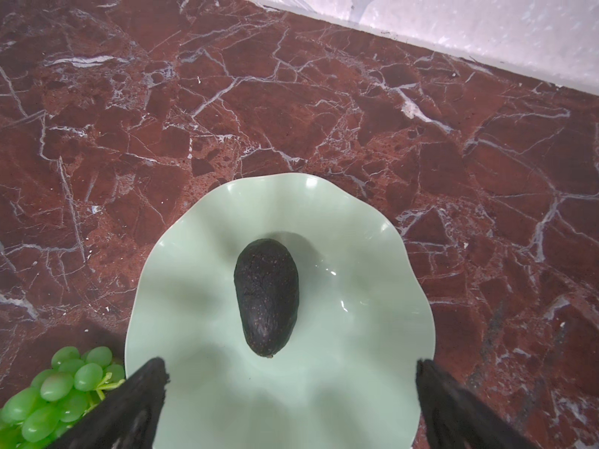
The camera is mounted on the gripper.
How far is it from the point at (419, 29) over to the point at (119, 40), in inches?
17.3 in

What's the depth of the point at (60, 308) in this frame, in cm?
24.7 cm

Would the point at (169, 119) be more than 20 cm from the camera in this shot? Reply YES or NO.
YES

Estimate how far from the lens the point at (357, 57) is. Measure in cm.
35.1 cm

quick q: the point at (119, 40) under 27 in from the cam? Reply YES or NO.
YES

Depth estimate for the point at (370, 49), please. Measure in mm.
355 mm

